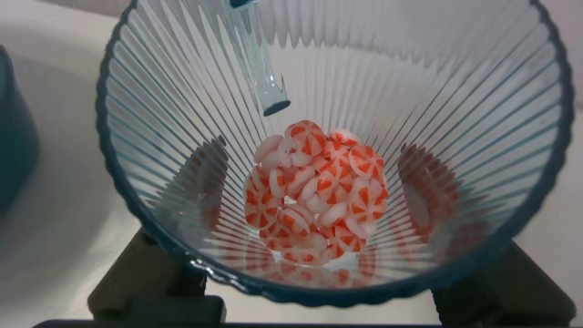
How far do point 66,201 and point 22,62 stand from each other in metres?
0.141

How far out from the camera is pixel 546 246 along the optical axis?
248 millimetres

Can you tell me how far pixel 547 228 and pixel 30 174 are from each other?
42.6 centimetres

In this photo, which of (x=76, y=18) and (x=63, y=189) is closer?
(x=63, y=189)

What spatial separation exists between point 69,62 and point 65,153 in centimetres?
9.1

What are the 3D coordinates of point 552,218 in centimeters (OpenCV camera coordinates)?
(23.3, 4.5, 25.8)

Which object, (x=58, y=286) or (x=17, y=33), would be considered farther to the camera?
(x=17, y=33)

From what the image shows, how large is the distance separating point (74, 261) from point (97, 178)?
0.203ft

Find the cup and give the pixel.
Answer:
(164, 108)

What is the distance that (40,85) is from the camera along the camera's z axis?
25.1 centimetres

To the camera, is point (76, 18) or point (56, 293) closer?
point (56, 293)

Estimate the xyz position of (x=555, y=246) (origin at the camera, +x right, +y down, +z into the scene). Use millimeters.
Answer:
(226, 67, 249)

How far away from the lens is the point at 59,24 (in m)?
0.276

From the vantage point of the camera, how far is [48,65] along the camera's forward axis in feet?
0.850

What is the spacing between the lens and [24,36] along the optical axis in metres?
0.267

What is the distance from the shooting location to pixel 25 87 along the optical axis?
249mm

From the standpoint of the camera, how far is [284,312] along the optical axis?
0.208 meters

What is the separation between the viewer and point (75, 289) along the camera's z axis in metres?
0.200
